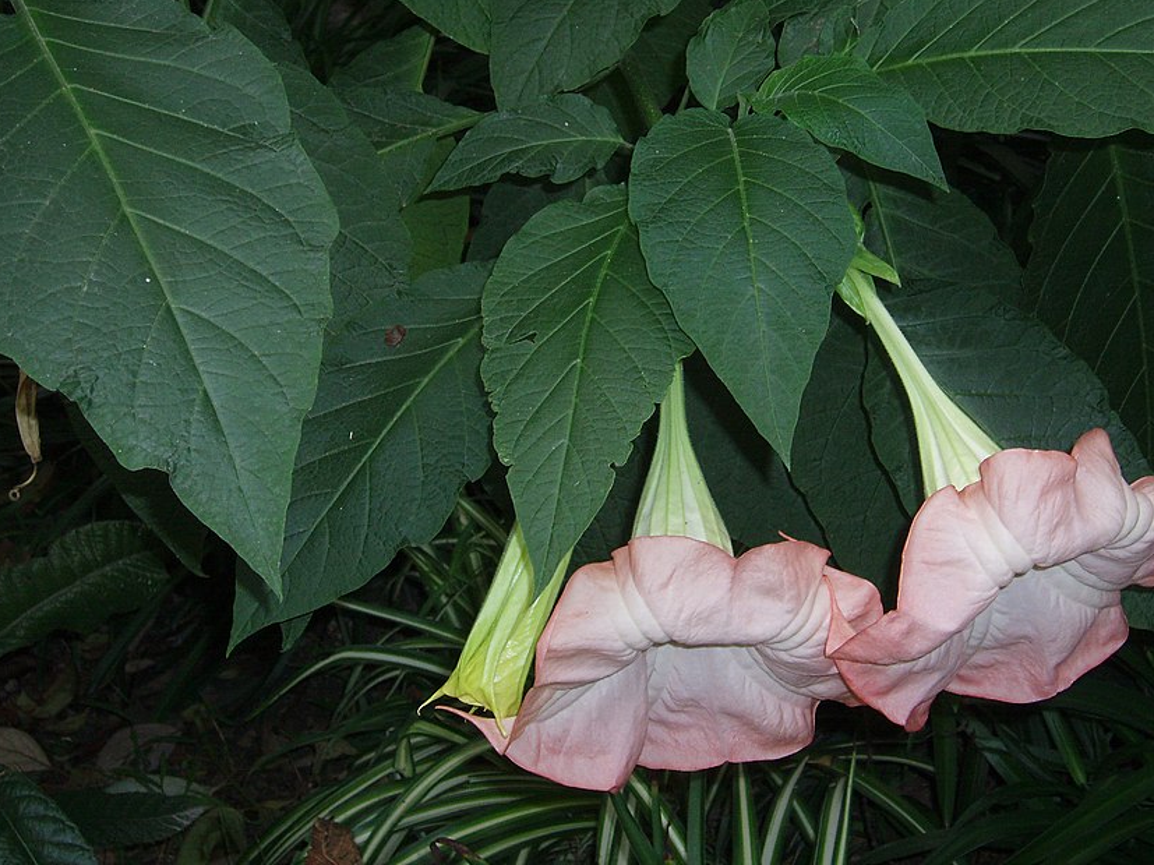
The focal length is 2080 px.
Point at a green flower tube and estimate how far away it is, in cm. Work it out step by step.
Location: (924, 395)
Endpoints: (853, 265), (969, 484)
Span in pixels = √((969 − 853)² + (484 − 265)²) = 248 px
Physical span ≈ 10.6 cm
Depth = focal length × physical span ÷ span in pixels = 2080 × 10.6 ÷ 248 = 88.9 cm
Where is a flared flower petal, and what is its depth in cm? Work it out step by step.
Location: (681, 662)
Endpoints: (484, 734), (874, 588)
Span in pixels = √((874 − 484)² + (734 − 588)²) = 416 px
Physical span ≈ 16.3 cm
Depth = focal length × physical span ÷ span in pixels = 2080 × 16.3 ÷ 416 = 81.5 cm
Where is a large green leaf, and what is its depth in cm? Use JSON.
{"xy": [1091, 48], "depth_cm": 85.2}
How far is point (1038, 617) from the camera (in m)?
0.884
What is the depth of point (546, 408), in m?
0.800
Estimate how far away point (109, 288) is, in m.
0.744
